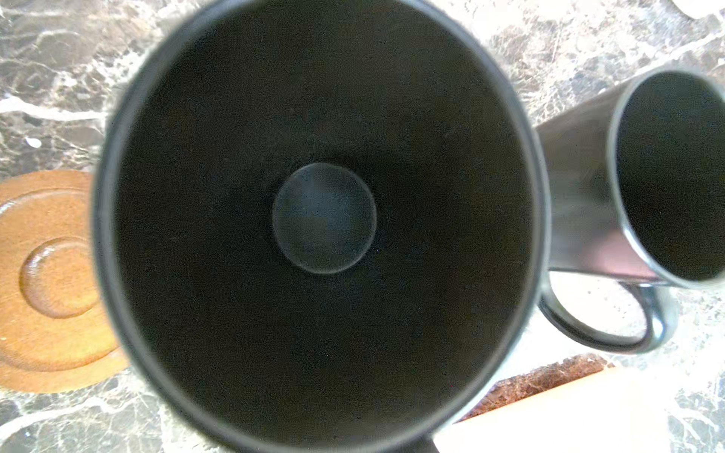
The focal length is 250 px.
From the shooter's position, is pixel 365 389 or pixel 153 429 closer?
pixel 365 389

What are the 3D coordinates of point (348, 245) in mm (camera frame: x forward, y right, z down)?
(146, -6, 10)

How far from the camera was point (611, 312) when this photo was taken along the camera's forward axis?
0.703ft

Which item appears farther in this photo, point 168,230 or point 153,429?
point 153,429

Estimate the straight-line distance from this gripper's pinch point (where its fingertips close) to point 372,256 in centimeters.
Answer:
5.4

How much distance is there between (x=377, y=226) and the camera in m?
0.141

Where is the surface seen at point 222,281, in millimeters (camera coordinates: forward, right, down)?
(78, -42, 16)

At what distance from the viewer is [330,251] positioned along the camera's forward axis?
0.145 meters

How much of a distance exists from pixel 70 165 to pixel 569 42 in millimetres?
373

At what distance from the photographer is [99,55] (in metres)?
0.150

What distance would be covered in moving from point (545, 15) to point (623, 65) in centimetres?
8.7

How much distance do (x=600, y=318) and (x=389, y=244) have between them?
0.216m

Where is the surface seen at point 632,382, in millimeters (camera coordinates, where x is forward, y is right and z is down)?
(207, 223, 119)

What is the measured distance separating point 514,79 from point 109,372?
1.072ft

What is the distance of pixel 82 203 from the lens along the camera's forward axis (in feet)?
0.449

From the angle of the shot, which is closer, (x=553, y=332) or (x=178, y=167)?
(x=178, y=167)

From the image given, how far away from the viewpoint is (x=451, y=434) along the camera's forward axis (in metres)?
0.179

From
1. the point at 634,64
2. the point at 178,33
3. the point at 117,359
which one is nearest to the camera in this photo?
the point at 178,33

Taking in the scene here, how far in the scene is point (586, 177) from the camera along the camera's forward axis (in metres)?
0.095

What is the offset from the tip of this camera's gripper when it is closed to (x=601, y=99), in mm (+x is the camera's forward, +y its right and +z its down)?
(4, 95, -98)

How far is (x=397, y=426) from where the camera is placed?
5.6 centimetres

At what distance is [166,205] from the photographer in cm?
6.0

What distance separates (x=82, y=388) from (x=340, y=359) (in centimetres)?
16.8

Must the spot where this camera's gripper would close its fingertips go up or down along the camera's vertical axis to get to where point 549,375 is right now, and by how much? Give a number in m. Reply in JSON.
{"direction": "down", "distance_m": 0.059}

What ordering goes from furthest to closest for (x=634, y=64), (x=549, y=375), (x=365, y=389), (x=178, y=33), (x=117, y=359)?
(x=634, y=64) → (x=549, y=375) → (x=117, y=359) → (x=365, y=389) → (x=178, y=33)

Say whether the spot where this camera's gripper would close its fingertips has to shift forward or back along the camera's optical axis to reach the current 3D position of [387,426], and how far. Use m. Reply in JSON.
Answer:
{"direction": "back", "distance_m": 0.038}

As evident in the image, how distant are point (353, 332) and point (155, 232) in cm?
6.5
